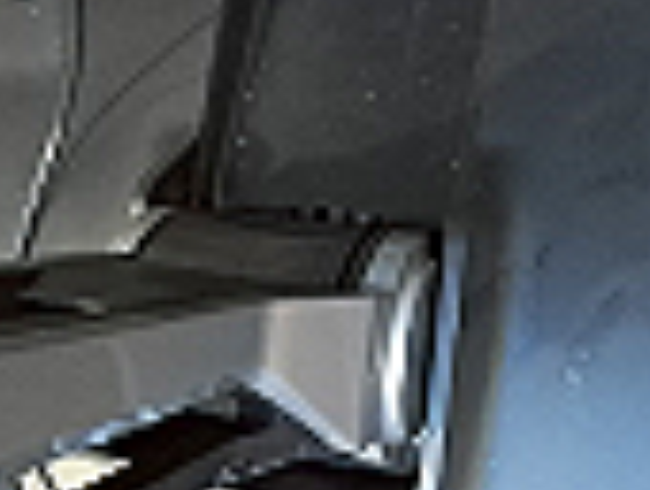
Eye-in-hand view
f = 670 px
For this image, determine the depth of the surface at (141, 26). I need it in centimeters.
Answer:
50.9 cm
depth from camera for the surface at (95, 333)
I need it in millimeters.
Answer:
179 mm
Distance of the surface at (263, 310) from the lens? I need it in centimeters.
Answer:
25.0 cm
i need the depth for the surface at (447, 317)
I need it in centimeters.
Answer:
36.2 cm
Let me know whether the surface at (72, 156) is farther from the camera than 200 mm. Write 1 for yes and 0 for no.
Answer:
1
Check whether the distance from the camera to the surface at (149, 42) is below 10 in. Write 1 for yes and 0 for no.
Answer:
0
